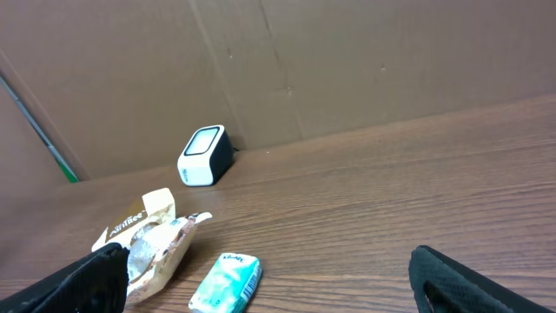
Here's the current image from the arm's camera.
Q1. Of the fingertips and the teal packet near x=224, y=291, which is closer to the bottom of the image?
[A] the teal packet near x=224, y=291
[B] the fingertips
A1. [A]

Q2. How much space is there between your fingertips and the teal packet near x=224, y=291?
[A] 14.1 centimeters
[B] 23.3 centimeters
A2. [B]

